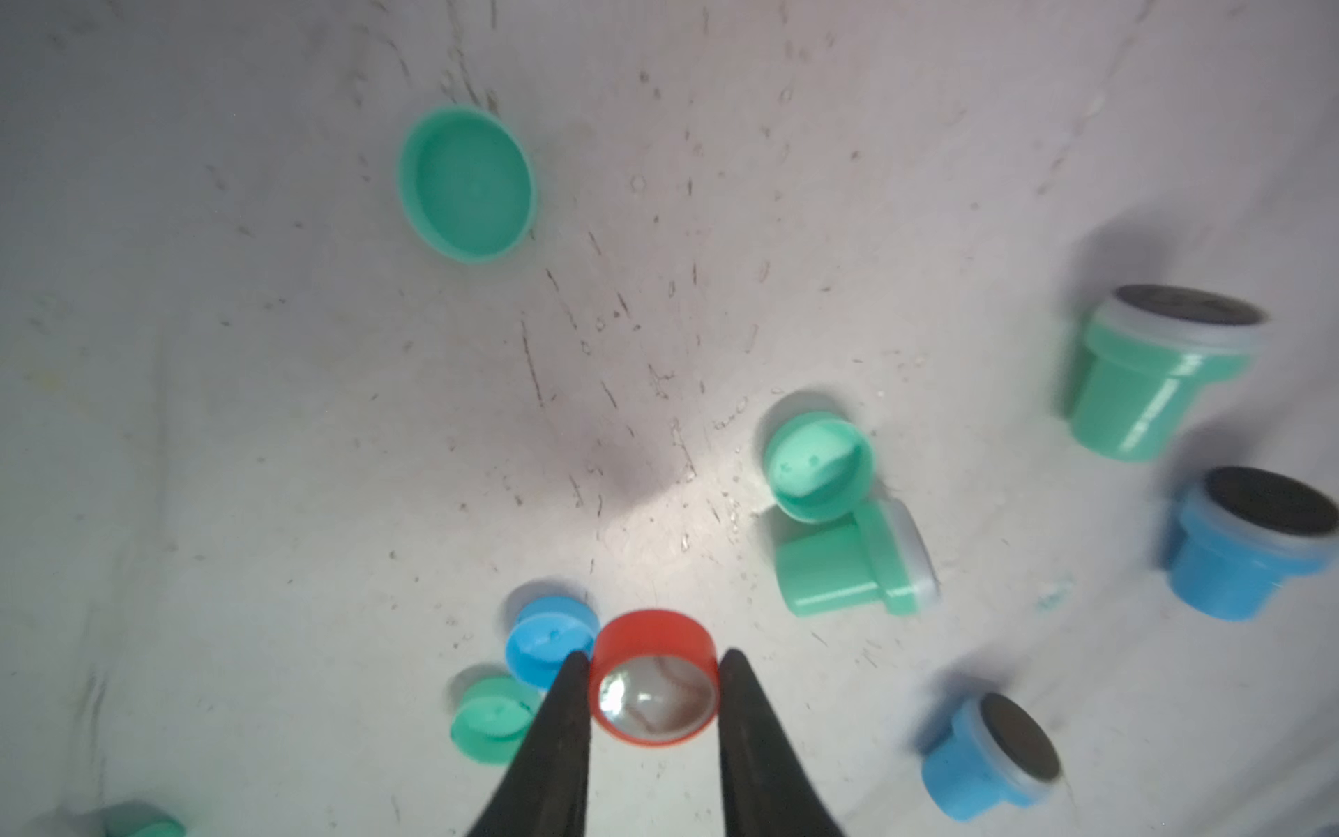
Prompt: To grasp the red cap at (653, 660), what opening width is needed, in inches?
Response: 0.9

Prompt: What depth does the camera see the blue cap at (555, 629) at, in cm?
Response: 13.5

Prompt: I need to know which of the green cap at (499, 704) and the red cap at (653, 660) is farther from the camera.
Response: green cap

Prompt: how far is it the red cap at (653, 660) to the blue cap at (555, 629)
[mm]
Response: 58

